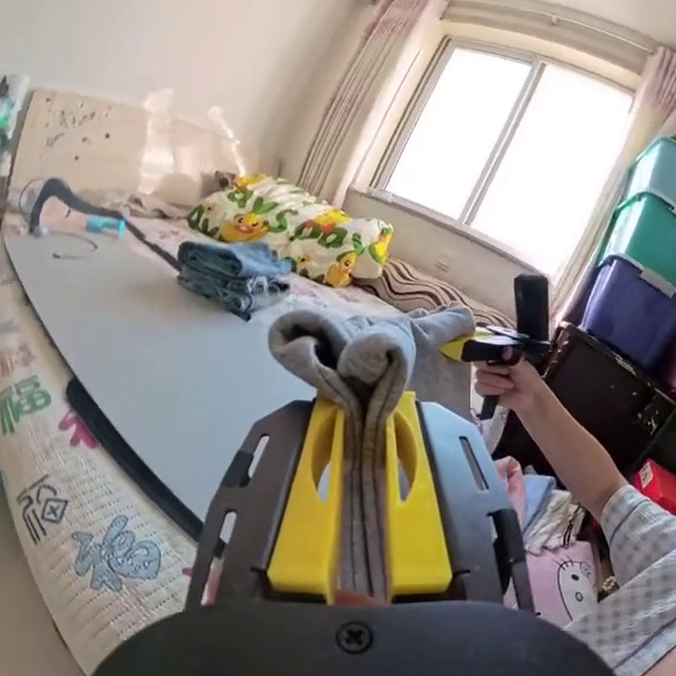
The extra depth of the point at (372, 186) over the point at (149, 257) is 5.1 feet.
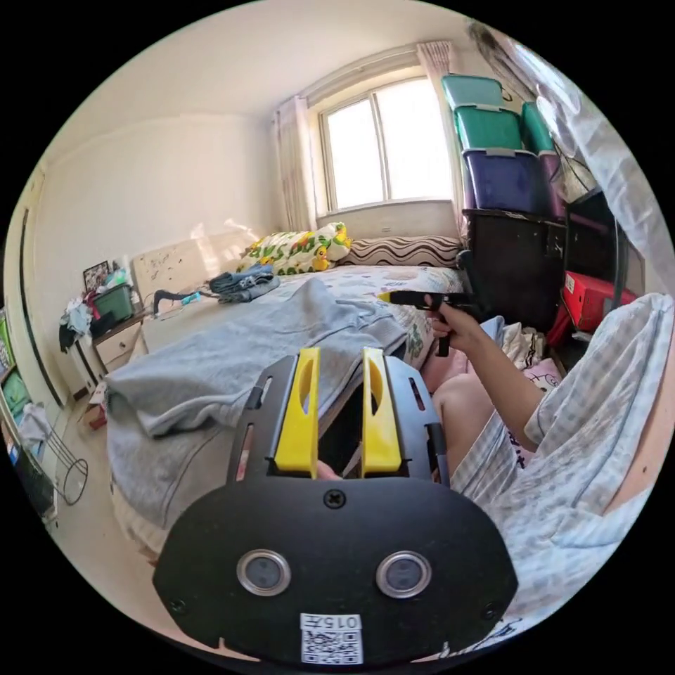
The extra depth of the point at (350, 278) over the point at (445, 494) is 3.6 feet.
